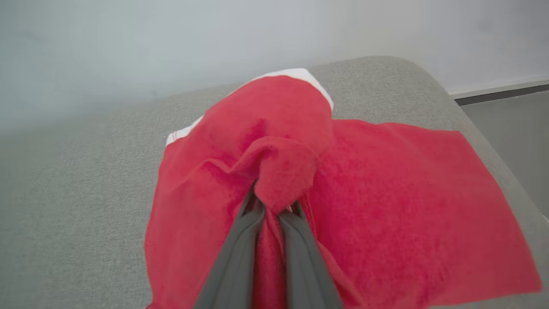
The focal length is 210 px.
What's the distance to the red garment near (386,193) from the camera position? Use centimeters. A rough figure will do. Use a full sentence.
The distance between the lens and the red garment near (386,193) is 18 cm.
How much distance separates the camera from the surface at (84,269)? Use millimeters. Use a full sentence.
Measured from the camera, the surface at (84,269) is 190 mm away.
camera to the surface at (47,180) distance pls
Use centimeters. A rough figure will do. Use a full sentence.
Measured from the camera, the surface at (47,180) is 26 cm away.
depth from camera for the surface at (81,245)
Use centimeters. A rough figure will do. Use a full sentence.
The estimated depth of the surface at (81,245) from the camera is 20 cm.
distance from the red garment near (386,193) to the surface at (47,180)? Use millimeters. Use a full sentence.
The 3D distance between the red garment near (386,193) and the surface at (47,180) comes to 399 mm.
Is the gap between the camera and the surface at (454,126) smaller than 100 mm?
no
